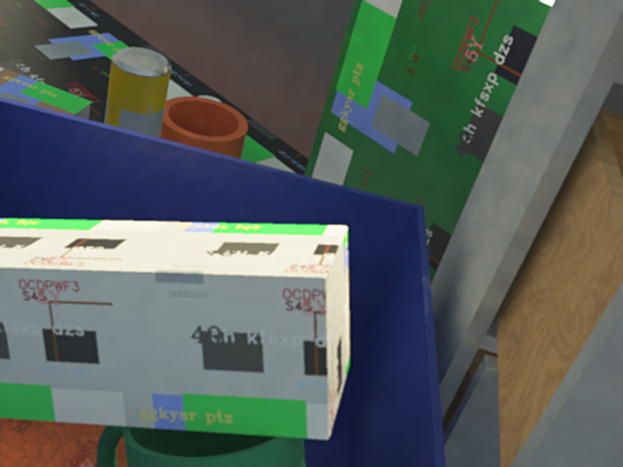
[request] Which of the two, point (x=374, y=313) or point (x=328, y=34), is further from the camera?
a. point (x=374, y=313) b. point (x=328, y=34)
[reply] b.
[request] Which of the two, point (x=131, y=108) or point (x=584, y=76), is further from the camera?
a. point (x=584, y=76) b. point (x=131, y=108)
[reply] b.
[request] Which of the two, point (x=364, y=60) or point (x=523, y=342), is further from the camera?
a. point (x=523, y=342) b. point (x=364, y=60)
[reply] b.
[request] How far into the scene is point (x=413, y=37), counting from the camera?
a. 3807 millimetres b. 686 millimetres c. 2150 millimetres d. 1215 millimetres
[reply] b.
